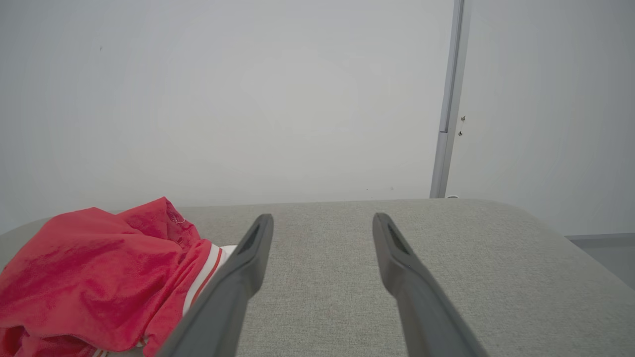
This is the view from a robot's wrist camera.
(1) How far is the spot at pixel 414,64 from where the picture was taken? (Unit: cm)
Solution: 53.9cm
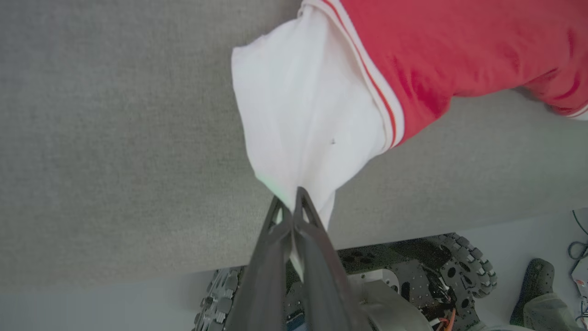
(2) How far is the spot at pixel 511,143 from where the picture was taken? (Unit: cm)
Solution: 20.2cm
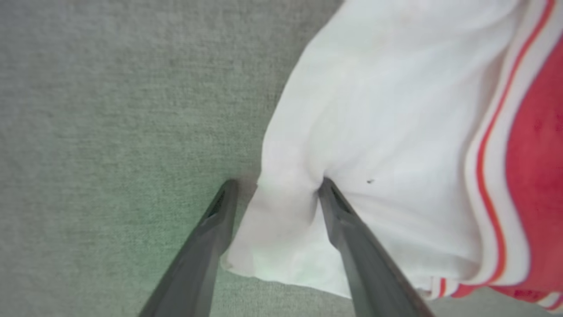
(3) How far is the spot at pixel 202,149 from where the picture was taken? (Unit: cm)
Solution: 9.1cm
